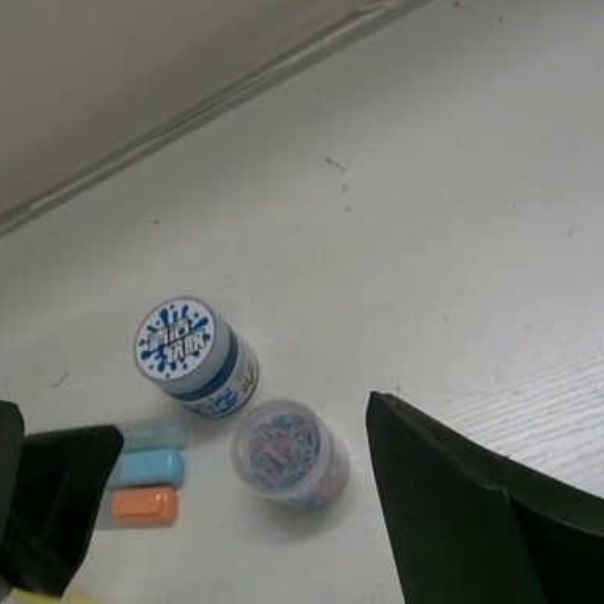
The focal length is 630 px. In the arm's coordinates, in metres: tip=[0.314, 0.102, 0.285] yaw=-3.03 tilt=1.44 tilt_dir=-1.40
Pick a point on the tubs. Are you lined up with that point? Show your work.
Tubs: pixel (193, 358)
Where the gripper would land if lowered vertically: (415, 580)
Gap right in the picture ≈ -0.101 m
Gap up in the picture ≈ 0.130 m
Picture right, in the arm's axes = (cos(yaw), sin(yaw)) = (cos(-3.03), sin(-3.03)) = (-0.994, -0.111)
Picture up, in the arm's axes = (-sin(yaw), cos(yaw)) = (0.111, -0.994)
Move = gap right × picture right + gap up × picture up = -0.101 × (-0.994, -0.111) + 0.130 × (0.111, -0.994) = (0.115, -0.118) m
Target = tip + move = (0.314, 0.102) + (0.115, -0.118) = (0.429, -0.016) m
Distance to move = √(0.115² + (-0.118)²) = 0.165 m
Lined up (within 0.02 m)? 0.165 ≥ 0.02, so no
